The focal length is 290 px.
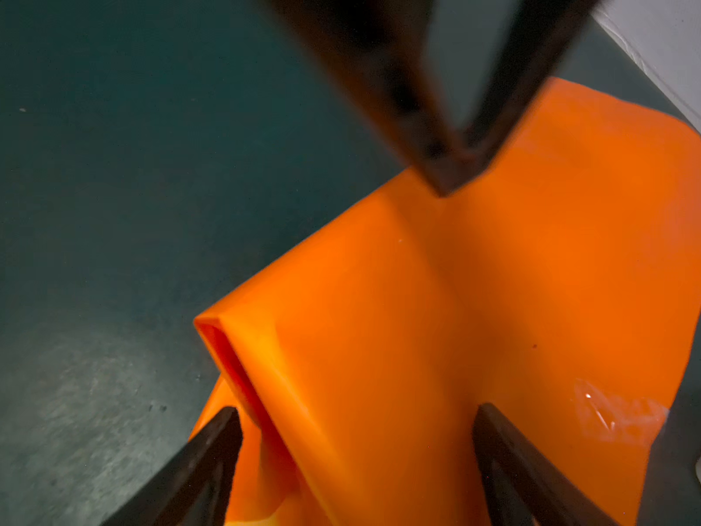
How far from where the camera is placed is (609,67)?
36.2cm

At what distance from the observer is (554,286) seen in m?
0.131

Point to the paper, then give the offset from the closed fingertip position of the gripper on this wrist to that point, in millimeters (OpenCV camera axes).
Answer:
(489, 296), offset (58, -37, 26)

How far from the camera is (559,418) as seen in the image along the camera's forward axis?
11.3cm

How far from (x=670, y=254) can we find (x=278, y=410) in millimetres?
204

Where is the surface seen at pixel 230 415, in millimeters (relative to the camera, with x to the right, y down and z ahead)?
(-38, 45, 93)

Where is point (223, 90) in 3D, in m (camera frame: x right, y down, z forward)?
(-0.093, -0.117, 0.211)

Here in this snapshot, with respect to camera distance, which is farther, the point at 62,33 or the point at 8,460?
the point at 62,33

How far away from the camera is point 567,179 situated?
0.497 ft

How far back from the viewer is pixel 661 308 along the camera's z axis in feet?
0.475

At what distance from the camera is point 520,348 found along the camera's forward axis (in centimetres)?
11.9

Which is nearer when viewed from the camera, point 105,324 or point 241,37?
point 105,324

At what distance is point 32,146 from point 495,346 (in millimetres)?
262

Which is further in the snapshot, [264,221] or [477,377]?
[264,221]

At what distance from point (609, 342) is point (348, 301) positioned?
4.69 inches

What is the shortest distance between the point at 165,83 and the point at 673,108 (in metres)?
0.560

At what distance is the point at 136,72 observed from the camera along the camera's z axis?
0.647 feet

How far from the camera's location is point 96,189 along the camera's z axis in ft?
0.547
